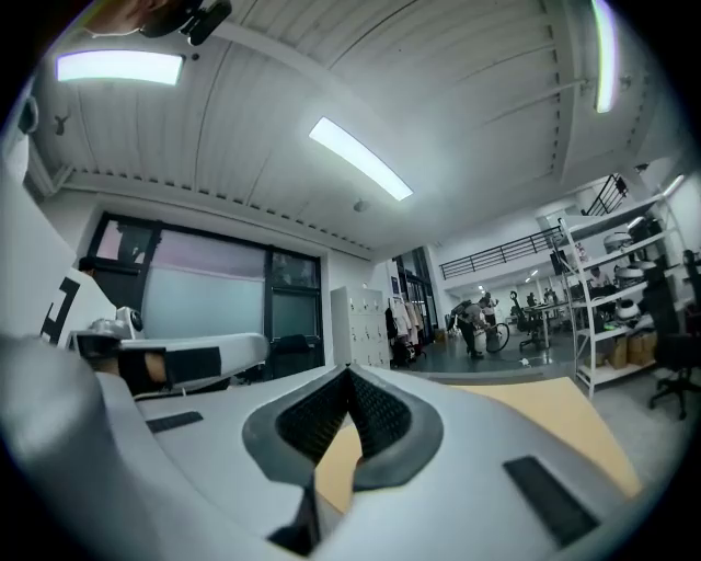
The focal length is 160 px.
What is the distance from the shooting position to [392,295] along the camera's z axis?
3.950 m

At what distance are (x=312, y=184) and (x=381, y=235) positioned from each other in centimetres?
161.6

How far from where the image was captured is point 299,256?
281.9 centimetres

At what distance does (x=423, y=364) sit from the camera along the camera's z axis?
3.059 m

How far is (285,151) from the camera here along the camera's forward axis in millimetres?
1289

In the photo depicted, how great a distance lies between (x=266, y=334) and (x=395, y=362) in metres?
2.642

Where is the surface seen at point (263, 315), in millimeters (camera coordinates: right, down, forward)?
(-1267, 457, 2210)

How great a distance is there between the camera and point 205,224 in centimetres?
167.4

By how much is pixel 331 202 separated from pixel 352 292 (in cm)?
129.5

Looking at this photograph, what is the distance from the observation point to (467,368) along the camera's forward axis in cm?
227.8

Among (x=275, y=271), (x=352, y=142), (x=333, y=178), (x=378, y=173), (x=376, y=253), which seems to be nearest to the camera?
(x=352, y=142)

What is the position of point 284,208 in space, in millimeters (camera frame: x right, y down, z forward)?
(-923, -1034, 2084)

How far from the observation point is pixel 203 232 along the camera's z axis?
1819 millimetres

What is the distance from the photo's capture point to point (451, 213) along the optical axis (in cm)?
236.3

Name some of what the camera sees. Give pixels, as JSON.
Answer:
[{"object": "table", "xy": [548, 422]}]

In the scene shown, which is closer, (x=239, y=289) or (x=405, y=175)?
(x=405, y=175)

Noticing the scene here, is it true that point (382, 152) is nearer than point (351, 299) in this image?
Yes

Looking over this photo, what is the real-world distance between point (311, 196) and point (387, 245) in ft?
6.349
